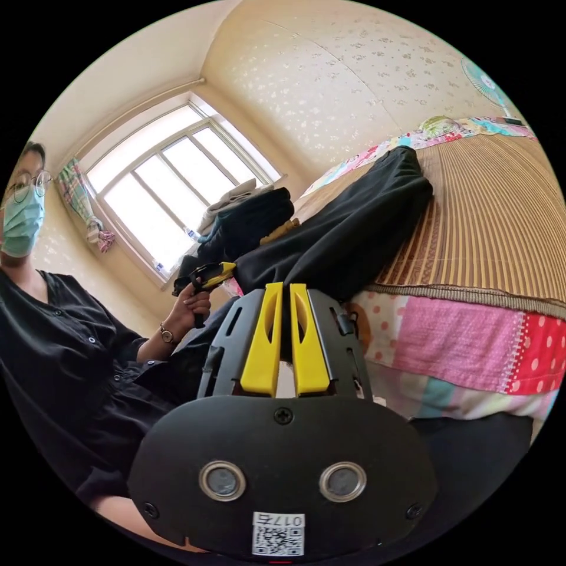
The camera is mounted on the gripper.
Q1. Work out how far the spot at pixel (x=359, y=163) is from the camera's viewpoint. Reply in plain English.
A1. Around 0.88 metres.

Q2. I'd like the distance from the camera to the spot at pixel (x=160, y=198). Reply in plain English.
A2. About 1.42 metres.

Q3. What is the distance between the camera and the spot at pixel (x=300, y=154)? Reply in plain English.
A3. The spot at pixel (x=300, y=154) sits about 1.65 metres away.

